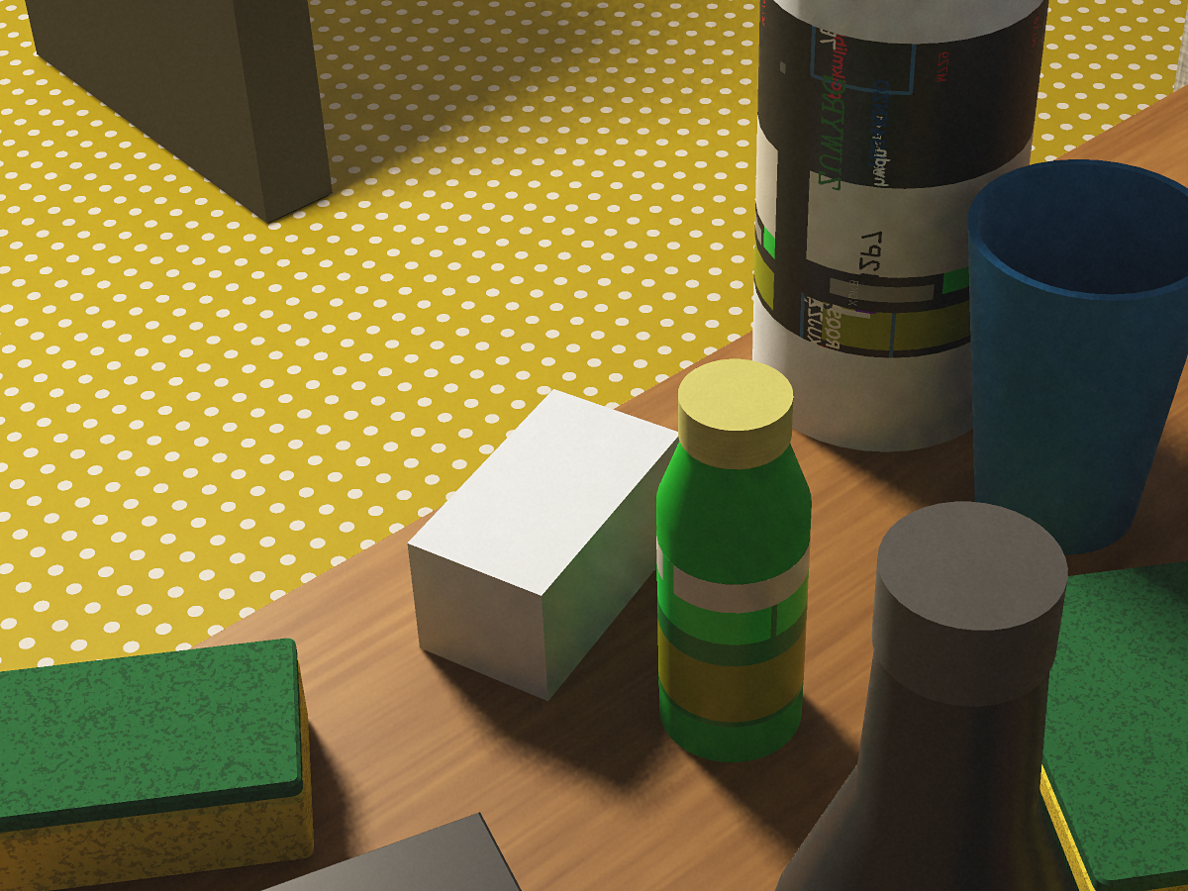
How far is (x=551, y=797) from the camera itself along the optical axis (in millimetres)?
604

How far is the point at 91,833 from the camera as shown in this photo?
569 mm

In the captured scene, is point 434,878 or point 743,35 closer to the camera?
point 434,878

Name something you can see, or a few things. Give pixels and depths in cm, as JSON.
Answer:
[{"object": "bottle", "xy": [733, 566], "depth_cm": 56.3}, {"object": "cup", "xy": [1075, 352], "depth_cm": 61.3}]

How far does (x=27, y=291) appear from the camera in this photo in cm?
193.7

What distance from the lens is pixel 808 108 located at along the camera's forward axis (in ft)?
2.12

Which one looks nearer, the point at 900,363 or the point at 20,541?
the point at 900,363

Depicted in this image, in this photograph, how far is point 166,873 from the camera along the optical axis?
584 millimetres

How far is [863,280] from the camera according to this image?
673 mm

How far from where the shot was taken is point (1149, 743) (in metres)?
0.58

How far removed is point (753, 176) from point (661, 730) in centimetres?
147.1

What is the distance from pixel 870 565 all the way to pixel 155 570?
1062 mm

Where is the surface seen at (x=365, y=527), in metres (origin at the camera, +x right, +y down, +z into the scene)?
(-0.180, 0.064, 1.676)

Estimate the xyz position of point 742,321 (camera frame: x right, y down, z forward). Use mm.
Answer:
(131, -109, 1869)

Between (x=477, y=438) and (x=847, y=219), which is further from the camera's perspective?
(x=477, y=438)

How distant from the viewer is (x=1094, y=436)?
2.088 feet

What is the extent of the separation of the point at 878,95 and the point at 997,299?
0.07 m

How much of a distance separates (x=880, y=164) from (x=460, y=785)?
224 mm
